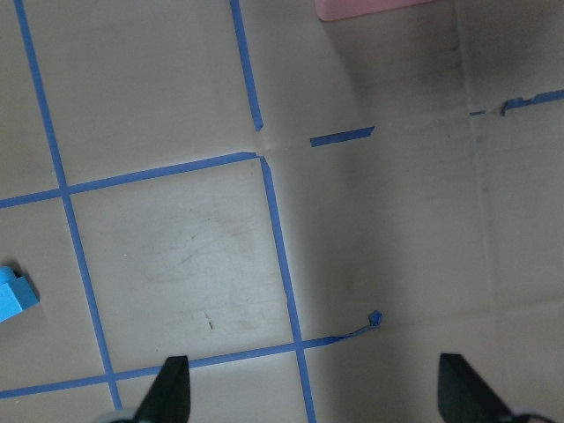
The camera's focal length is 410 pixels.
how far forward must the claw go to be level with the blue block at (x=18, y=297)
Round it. 30 cm along the approach axis.
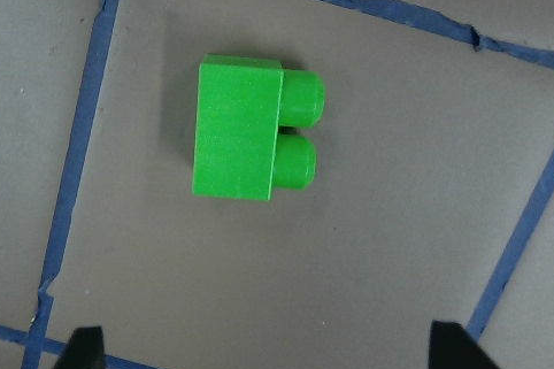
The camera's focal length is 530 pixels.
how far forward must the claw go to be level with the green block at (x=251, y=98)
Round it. 9 cm along the approach axis.
